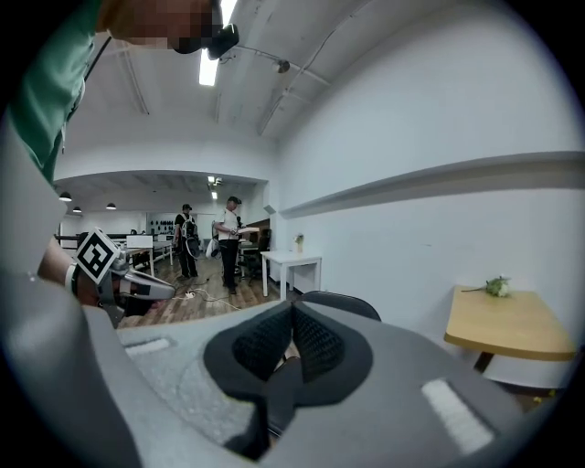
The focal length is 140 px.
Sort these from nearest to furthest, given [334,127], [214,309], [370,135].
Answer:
[370,135] → [334,127] → [214,309]

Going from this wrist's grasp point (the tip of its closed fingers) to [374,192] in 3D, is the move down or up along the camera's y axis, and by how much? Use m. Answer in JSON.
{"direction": "up", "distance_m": 0.436}

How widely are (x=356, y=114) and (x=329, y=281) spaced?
6.371 ft

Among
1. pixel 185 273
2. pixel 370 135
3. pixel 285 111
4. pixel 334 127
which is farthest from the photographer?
pixel 185 273

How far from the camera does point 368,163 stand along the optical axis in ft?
3.417

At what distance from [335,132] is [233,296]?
2826 millimetres

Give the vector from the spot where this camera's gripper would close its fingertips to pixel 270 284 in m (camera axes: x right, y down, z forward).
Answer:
(-0.505, 1.039, 2.661)

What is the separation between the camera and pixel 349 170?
123.2 cm

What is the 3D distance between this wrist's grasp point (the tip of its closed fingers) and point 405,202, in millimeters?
1243

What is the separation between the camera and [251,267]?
9.335ft

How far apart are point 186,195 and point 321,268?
6.260 metres

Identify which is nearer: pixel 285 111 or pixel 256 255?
pixel 285 111

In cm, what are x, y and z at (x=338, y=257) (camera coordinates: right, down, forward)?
(51.9, 28.5, 155.3)

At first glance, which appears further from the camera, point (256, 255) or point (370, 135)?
point (256, 255)

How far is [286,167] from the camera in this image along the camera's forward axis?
2.442 meters

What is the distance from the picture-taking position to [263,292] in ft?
7.313

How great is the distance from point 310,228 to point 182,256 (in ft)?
10.459

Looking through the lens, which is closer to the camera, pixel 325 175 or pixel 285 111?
pixel 325 175

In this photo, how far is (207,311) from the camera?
1.574 meters

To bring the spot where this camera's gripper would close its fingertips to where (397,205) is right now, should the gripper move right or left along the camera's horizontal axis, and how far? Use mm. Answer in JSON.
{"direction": "right", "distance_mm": 863}

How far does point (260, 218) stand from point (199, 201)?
3.419 m

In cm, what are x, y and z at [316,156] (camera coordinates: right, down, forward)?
(29.6, -101.1, 166.8)

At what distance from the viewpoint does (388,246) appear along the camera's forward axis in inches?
41.18

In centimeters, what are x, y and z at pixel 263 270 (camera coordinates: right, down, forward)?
(-51.1, 62.0, 221.6)

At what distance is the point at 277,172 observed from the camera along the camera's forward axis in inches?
111.02

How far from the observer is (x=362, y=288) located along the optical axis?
1.247 meters

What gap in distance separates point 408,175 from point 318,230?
1.263 meters
